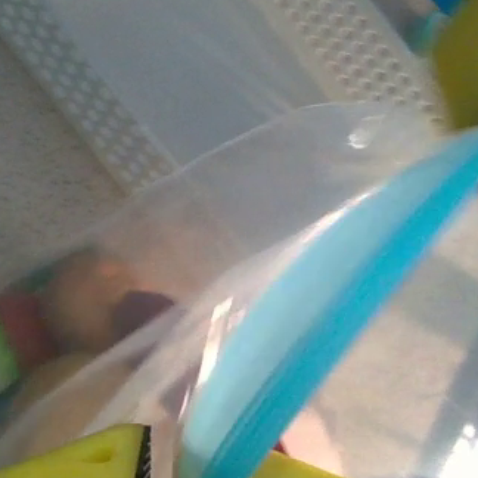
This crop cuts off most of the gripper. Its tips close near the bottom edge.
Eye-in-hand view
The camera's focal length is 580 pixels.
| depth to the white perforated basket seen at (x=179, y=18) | 47.7 cm |
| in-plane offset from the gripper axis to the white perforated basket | 1.1 cm right, then 2.5 cm up |
